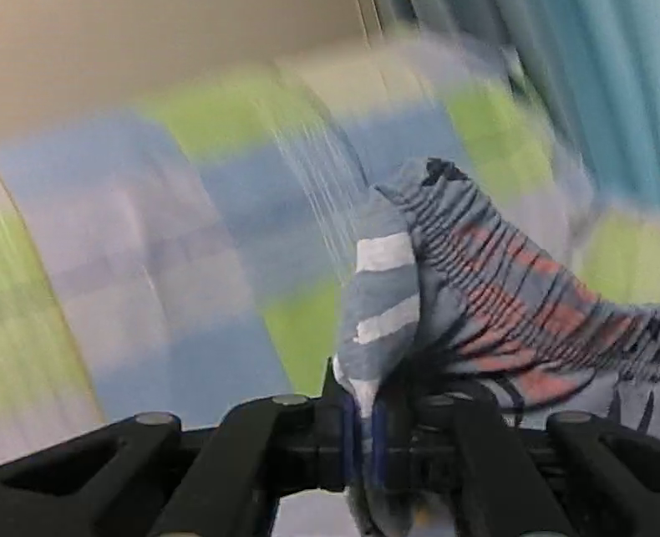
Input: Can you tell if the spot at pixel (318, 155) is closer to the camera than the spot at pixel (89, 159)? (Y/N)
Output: N.
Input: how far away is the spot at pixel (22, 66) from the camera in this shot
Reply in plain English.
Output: Its depth is about 709 mm.
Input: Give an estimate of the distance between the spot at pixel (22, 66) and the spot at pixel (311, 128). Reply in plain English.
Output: It comes to 408 mm.
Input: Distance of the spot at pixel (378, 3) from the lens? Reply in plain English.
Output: Somewhere near 1021 mm.
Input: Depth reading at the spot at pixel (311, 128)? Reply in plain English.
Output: About 623 mm from the camera.
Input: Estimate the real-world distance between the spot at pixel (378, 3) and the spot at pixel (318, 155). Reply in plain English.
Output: Somewhere around 547 mm.
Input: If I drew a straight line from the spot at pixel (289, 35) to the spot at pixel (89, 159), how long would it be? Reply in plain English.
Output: Roughly 543 mm.
